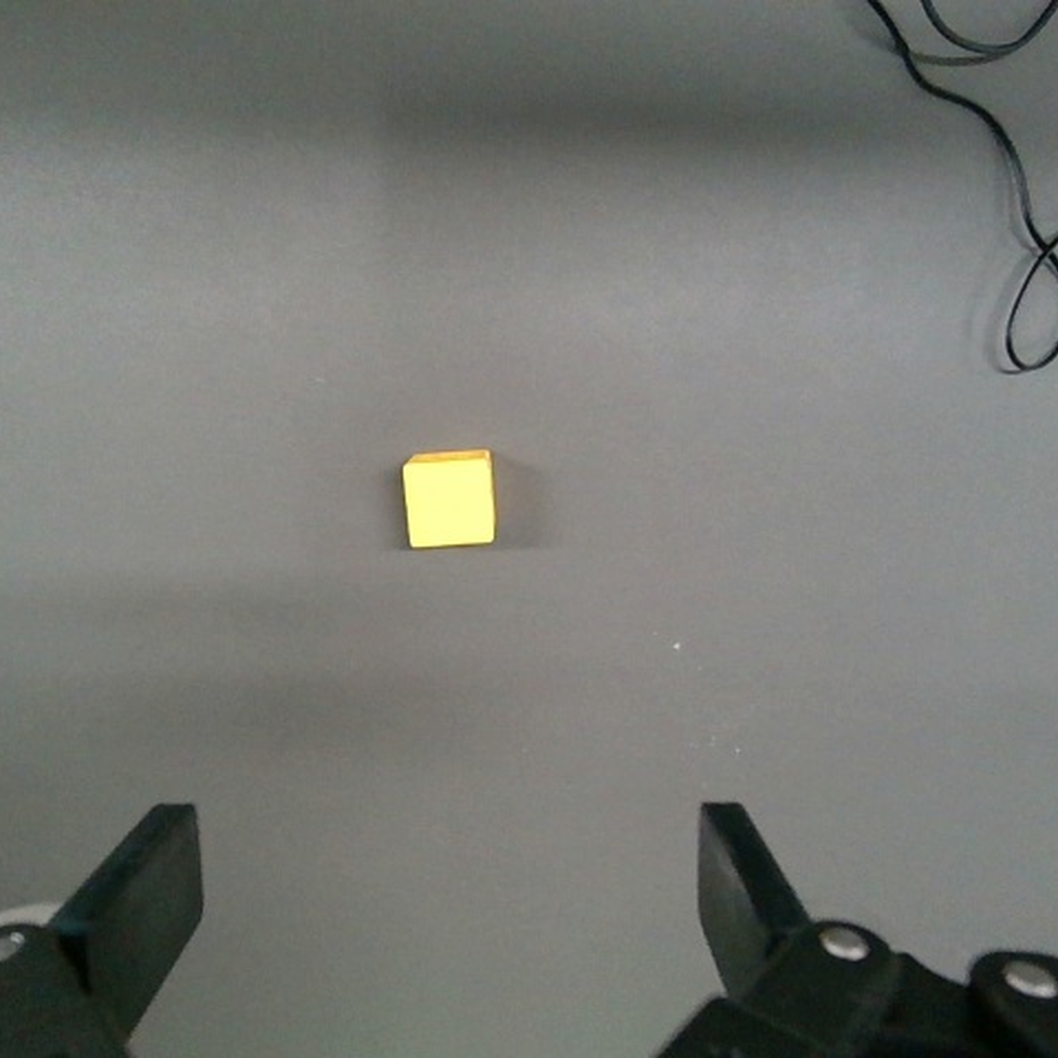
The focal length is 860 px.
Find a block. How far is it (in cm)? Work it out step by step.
Location: (450, 508)
Edge pixels: (446, 451), (453, 546)
Size in the image = √((453 − 446)² + (546 − 451)²) = 95 px
Physical size ≈ 5.6 cm
Depth = focal length × physical size ÷ size in the image = 860 × 5.6 ÷ 95 = 50.7 cm
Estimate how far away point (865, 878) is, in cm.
59.9
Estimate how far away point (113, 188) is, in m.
0.517
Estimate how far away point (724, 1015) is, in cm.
8.5
